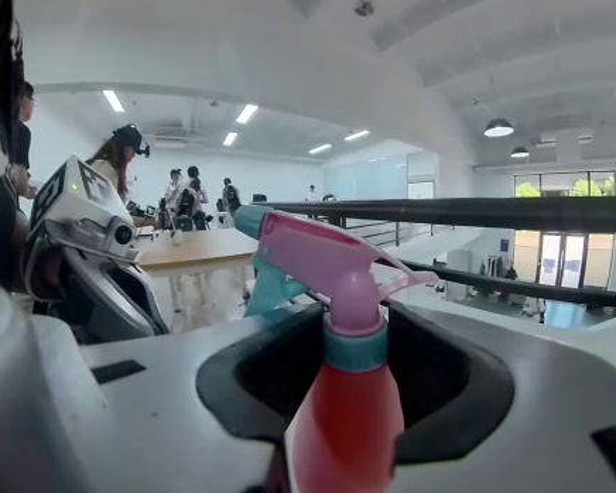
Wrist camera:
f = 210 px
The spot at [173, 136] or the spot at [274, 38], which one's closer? the spot at [274, 38]
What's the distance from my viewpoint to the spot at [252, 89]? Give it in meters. 2.32 meters
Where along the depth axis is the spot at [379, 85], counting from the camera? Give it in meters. 3.01 meters
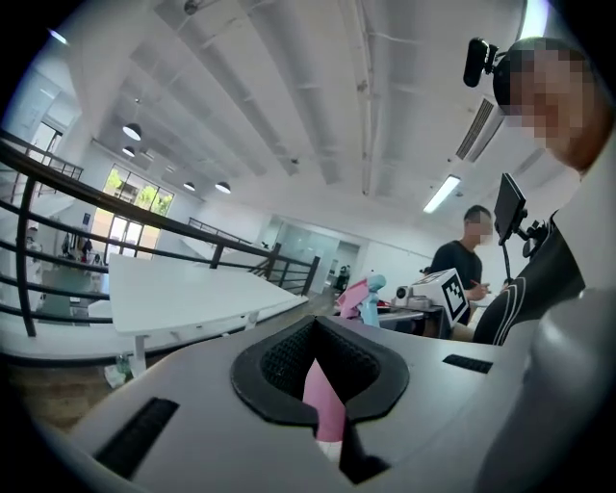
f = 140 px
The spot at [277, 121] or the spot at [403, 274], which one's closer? the spot at [277, 121]
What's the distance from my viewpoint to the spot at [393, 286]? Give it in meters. 3.56 meters
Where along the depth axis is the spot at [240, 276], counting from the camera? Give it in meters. 1.28 meters
